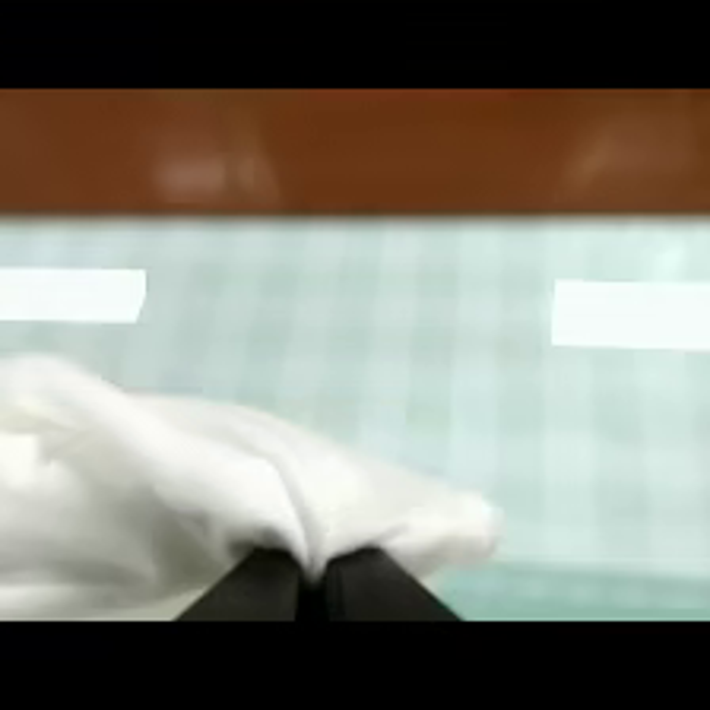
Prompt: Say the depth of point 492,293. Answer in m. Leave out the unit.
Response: 0.705

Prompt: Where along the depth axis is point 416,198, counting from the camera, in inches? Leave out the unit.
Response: 30.5

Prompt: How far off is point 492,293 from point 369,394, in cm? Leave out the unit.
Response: 16.3

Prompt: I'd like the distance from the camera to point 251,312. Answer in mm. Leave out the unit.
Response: 740

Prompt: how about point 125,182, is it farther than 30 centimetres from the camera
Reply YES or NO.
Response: YES

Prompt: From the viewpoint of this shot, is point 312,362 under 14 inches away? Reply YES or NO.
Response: NO

